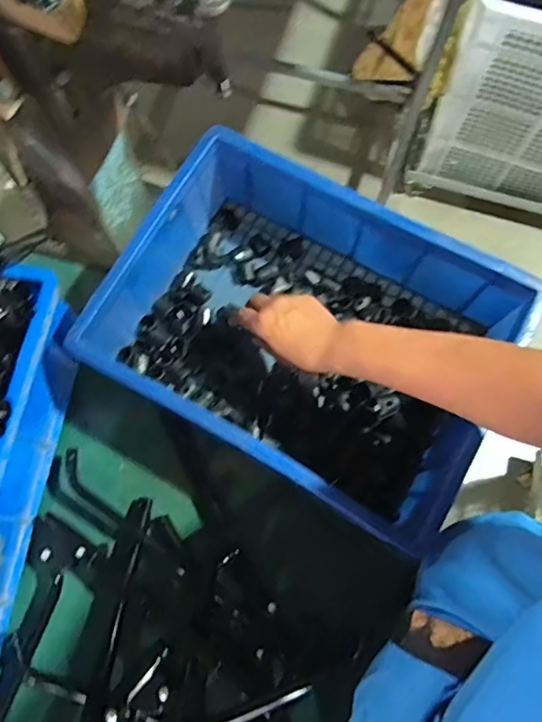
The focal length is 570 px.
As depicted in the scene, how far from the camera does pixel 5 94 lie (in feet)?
2.45

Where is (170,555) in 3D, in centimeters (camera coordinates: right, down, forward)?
(-11.2, 21.5, 63.3)

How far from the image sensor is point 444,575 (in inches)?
19.12

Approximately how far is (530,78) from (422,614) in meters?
1.17

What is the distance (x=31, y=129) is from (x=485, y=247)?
4.333 feet

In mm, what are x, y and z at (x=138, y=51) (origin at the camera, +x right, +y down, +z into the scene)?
(-166, -390, 690)

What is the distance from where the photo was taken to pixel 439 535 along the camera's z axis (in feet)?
1.83

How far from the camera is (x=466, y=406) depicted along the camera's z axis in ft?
1.54

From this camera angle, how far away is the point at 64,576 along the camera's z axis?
642 mm

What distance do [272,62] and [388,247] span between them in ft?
4.14

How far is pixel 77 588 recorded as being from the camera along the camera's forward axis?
2.106 ft

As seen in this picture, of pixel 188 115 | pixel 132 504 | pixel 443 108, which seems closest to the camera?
pixel 132 504

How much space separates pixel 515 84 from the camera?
1.23m

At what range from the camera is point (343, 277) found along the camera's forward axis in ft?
2.42

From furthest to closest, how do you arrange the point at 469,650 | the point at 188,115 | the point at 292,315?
the point at 188,115 → the point at 292,315 → the point at 469,650

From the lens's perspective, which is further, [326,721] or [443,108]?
[443,108]

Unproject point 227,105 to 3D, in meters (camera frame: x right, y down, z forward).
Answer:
(-0.133, -0.780, 1.690)

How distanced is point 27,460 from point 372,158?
1.43 m

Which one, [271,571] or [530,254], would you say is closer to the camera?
[271,571]

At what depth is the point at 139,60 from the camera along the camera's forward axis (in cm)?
70.5

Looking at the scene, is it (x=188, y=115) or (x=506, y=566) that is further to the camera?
(x=188, y=115)

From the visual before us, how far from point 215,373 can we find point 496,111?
41.07 inches

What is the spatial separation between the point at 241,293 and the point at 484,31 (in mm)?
851
